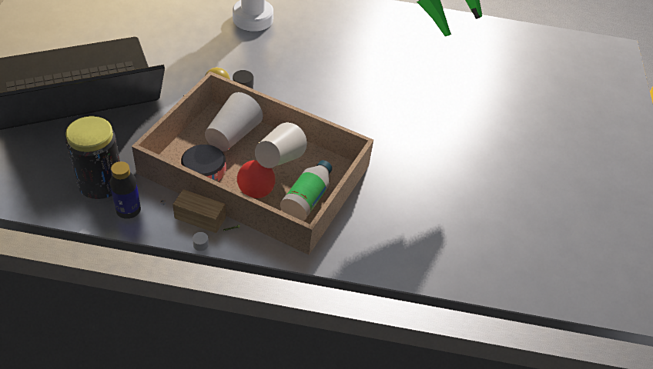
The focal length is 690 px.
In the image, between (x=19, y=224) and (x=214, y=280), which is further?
(x=214, y=280)

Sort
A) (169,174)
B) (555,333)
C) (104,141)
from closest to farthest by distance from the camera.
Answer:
(104,141)
(169,174)
(555,333)

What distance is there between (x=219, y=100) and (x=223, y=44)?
0.213 m

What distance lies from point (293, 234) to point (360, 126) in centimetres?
35.9

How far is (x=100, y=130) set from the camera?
3.990ft

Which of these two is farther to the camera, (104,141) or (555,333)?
(555,333)

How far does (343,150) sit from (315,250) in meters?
0.247

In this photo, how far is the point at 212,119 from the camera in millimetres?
1457

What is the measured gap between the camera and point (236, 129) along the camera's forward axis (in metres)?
1.360

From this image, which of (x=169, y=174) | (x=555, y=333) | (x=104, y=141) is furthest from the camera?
(x=555, y=333)

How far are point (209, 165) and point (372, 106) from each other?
16.18 inches

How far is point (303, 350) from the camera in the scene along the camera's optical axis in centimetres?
80.2

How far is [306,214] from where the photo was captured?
1267mm

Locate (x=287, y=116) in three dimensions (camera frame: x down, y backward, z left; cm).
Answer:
(-13.9, -141.6, 7.9)

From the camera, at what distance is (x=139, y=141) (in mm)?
1297

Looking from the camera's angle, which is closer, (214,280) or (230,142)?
(230,142)

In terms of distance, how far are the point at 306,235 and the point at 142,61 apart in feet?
2.036

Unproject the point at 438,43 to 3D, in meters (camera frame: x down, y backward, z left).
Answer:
(-0.348, -1.710, -0.276)

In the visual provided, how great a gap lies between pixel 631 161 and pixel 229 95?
86.9 centimetres

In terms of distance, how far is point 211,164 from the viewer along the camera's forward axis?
4.344 ft

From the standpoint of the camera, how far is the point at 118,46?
1.576 metres

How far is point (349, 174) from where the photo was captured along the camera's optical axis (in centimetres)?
128.7

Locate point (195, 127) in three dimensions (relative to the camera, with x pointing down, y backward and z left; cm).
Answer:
(-11.7, -143.6, 27.2)
